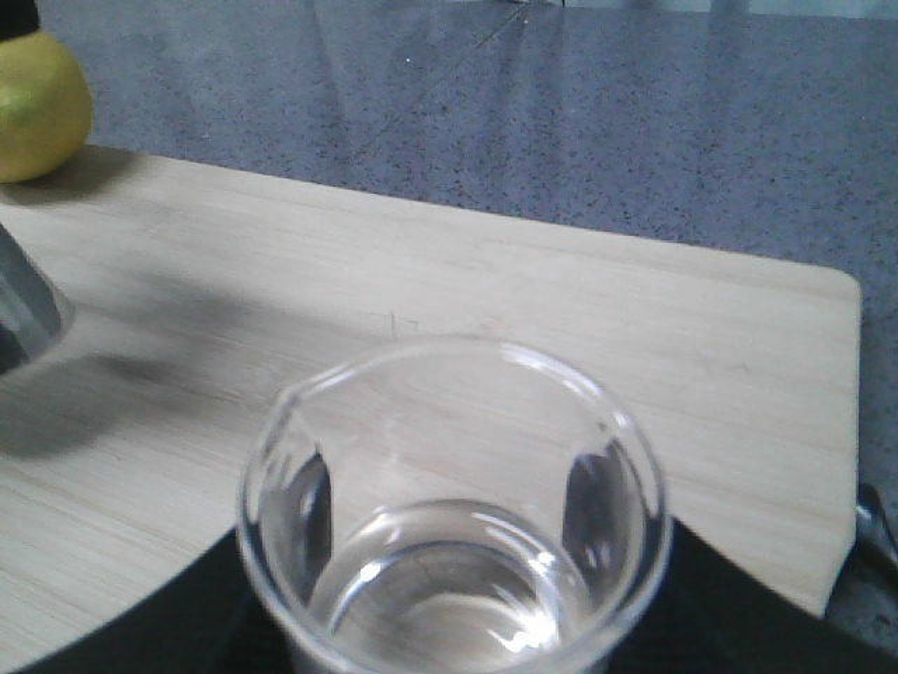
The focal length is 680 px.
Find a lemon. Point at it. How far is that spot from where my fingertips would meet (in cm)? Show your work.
Where the fingertips would meet: pixel (458, 508), depth: about 11.7 cm
Lemon: pixel (45, 94), depth: about 26.9 cm
Ahead = object depth - fingertip depth = 26.9 - 11.7 = 15.2 cm
Right of the fingertips: about -15.9 cm
Down from the fingertips: about -12.0 cm
Distance = sqrt(ahead^2 + right^2 + down^2) = sqrt(15.2^2 + (-15.9)^2 + (-12.0)^2) = 25.1 cm
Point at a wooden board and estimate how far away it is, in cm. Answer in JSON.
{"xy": [219, 284], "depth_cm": 23.3}
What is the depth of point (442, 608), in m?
0.125
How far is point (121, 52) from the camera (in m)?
0.511
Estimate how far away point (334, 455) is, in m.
0.111
